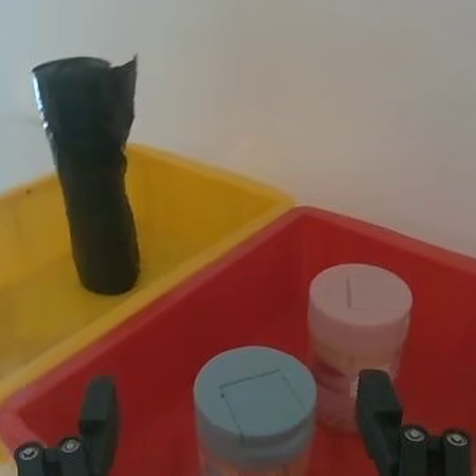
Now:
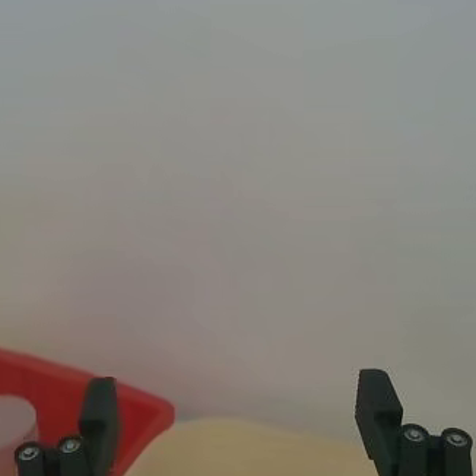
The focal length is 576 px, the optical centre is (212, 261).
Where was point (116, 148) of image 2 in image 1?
out of view
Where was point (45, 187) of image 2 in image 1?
[388, 74]
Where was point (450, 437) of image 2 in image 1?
on the gripper
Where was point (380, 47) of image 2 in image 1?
out of view
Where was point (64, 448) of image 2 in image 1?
on the gripper
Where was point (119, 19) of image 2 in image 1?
out of view
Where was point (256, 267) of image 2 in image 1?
out of view
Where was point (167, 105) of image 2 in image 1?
out of view
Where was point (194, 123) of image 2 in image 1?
out of view
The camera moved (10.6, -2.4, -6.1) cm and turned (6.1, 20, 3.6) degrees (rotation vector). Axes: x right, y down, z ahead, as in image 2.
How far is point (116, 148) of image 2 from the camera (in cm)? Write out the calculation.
Match in image 1: out of view, so can't triangulate
Depth: about 43.0 cm
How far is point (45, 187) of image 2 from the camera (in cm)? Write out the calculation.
Match in image 1: (388, 74)
Lens distortion: small
With the camera's turn undone = (388, 74) rotated by (-6.1, -20, -3.6) degrees = (170, 142)
Parallax in x = 170 - 45 = 125 px
Pixels from centre = 170 - 212 = -42 px
Depth = (focal length * move right - pixels from centre * move ahead) / parallax = (576 * 10.6 - (-42) * (-6.1)) / 125 = (6105.6 - 256.2) / 125 = 5849.4 / 125 = 46.8 cm
